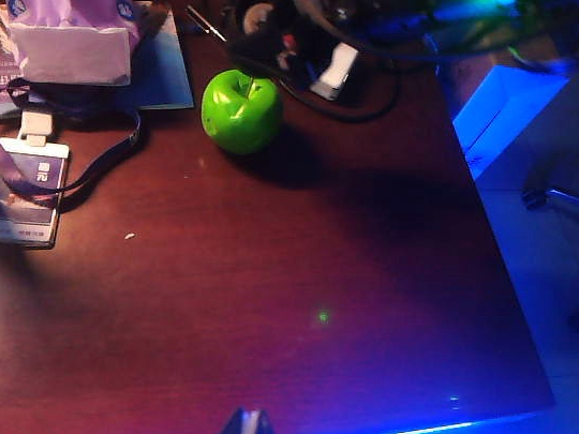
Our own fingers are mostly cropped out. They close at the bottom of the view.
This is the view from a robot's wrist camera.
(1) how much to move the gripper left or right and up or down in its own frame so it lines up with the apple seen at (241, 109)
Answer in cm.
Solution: Left by 4.5 centimetres / down by 4.7 centimetres
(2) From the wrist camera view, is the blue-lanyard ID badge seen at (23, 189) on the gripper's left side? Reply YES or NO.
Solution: YES
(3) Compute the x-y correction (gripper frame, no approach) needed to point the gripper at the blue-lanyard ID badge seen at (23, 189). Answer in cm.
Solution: Left by 23.3 centimetres / down by 10.2 centimetres
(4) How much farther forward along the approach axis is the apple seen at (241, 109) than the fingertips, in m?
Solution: 0.380 metres
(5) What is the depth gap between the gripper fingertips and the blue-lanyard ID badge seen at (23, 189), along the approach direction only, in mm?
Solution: 322 millimetres
